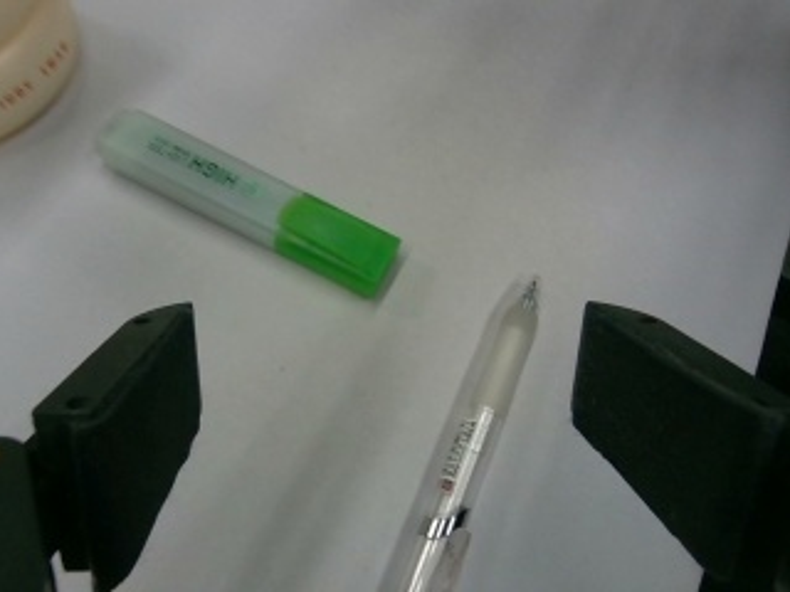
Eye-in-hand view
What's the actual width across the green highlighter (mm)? roughly 23 mm
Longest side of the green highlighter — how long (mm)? roughly 119 mm
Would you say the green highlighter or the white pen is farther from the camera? the green highlighter
